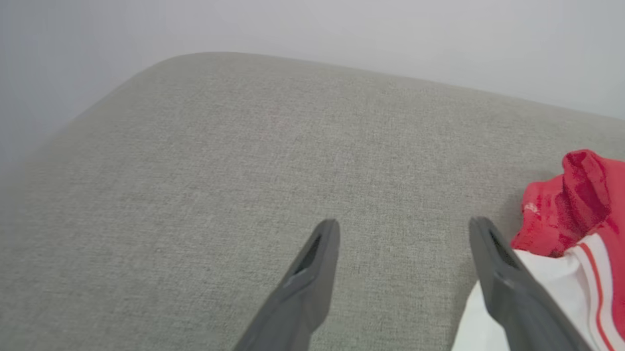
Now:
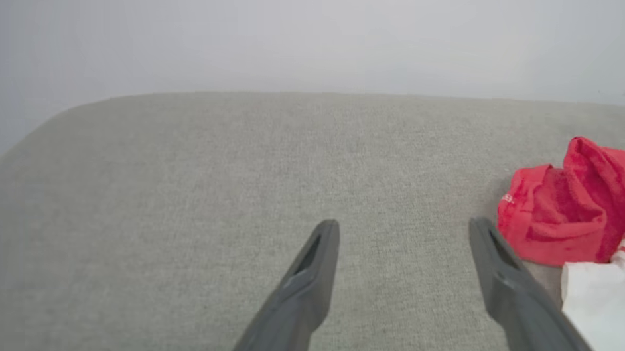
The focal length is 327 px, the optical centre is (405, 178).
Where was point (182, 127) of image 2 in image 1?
[284, 85]
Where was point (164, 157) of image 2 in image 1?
[267, 109]
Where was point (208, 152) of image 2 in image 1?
[306, 111]
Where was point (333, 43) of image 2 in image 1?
[424, 32]
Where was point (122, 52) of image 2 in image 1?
[231, 12]
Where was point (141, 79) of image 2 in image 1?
[242, 40]
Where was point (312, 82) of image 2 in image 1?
[396, 67]
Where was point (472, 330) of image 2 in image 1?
hidden
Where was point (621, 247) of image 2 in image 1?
moved
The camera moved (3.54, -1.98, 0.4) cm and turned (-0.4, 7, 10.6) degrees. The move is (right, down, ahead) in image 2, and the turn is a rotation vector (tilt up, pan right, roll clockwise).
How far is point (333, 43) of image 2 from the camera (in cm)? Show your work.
Match in image 1: (424, 32)
Lens distortion: small
Corrected for the turn = (424, 32) rotated by (0.4, -7, -10.6) degrees = (357, 31)
Shift in x = 357 − 333 = 24 px
Pixels from centre = 357 − 405 = -48 px
Depth = (focal length × move right − pixels from centre × move ahead) / shift = (327 × 3.54 − (-48) × 0.4) / 24 = (1157.58 − (-19.2)) / 24 = 1176.78 / 24 = 49.0 cm
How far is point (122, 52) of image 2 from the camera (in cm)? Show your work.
Match in image 1: (231, 12)
Lens distortion: too large to triangulate
Depth ≈ 44.0 cm
